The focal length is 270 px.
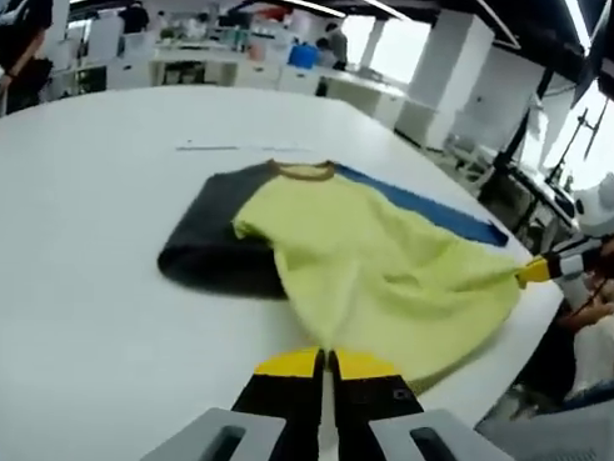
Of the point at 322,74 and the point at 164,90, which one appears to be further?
the point at 322,74

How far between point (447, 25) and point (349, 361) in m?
4.664

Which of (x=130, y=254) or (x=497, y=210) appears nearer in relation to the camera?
(x=130, y=254)

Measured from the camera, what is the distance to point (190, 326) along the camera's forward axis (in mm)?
222

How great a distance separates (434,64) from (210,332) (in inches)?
174.35

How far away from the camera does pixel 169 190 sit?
1.162 feet

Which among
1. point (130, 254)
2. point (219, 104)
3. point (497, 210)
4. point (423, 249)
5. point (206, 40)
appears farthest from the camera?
point (206, 40)

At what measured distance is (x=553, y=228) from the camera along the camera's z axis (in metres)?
1.389

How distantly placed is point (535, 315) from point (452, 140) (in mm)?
3132

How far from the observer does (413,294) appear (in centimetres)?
27.5

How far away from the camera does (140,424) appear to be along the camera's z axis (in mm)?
135

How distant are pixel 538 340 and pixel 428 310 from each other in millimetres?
256

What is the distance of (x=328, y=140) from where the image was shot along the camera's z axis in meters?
0.659

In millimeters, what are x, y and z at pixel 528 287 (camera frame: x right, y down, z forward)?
(438, 112, 382)

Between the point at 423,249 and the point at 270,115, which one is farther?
the point at 270,115

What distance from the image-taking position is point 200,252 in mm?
260

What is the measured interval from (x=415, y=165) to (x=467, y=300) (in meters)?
0.514

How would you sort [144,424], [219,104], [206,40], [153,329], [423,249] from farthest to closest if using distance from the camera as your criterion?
[206,40] → [219,104] → [423,249] → [153,329] → [144,424]

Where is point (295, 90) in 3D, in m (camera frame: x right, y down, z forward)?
(-0.122, -1.308, 2.238)

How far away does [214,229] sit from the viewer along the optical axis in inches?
11.62

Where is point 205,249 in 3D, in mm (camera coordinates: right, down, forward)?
(-106, 19, 262)

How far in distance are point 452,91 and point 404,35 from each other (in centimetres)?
200.4

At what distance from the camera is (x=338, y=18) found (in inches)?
189.07
